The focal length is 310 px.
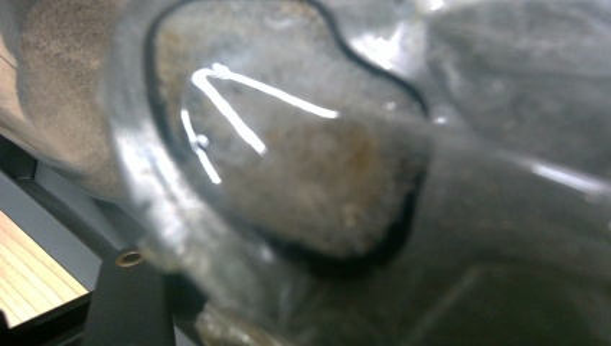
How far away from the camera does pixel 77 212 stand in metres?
0.11

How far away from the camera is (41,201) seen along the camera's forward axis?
0.10 m

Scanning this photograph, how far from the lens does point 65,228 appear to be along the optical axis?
3.89 inches

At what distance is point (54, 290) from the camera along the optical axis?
0.23m

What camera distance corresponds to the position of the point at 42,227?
11.8 centimetres

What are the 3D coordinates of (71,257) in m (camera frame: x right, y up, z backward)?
(-0.072, -0.026, -0.096)

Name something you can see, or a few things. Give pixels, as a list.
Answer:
- glass jar (301,188)

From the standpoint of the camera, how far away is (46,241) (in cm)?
11.7

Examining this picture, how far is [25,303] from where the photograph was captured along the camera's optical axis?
22.3cm

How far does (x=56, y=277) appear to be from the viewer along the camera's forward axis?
0.23m
